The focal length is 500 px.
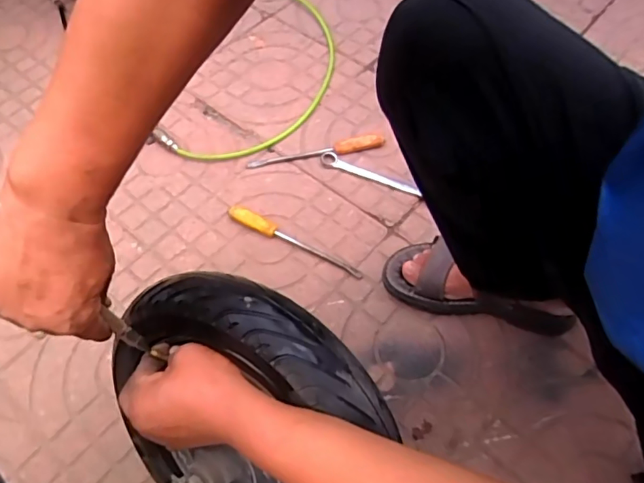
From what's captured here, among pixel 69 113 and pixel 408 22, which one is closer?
pixel 69 113

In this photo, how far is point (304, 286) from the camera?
79.9cm

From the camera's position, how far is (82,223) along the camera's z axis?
345 millimetres

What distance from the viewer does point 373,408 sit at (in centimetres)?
40.9

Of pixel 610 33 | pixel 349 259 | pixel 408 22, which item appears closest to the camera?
pixel 408 22

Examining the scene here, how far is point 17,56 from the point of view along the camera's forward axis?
1.169 meters

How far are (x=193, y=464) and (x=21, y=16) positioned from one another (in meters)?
1.272

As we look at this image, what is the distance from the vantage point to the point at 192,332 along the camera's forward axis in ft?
1.484

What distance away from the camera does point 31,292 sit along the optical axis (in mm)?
351

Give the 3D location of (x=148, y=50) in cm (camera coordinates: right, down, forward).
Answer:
(-10.3, -11.3, 29.5)

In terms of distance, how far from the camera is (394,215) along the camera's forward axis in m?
0.869

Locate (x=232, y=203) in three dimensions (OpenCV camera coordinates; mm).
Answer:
(-162, -69, 902)

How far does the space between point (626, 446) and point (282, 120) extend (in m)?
0.789

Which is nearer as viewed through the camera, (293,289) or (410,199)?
(293,289)

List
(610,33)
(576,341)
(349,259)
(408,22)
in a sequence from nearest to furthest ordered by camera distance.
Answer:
(408,22) < (576,341) < (349,259) < (610,33)

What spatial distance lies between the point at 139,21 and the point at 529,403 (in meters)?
0.664

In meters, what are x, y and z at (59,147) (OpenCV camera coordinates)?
(-0.166, -0.059, 0.315)

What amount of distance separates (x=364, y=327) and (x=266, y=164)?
0.376m

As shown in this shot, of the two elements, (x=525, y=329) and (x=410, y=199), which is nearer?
(x=525, y=329)

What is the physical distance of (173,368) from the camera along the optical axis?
0.424 m

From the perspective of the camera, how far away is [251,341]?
0.417 metres

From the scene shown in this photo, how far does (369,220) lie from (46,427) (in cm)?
58.8

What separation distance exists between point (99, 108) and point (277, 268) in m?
0.530
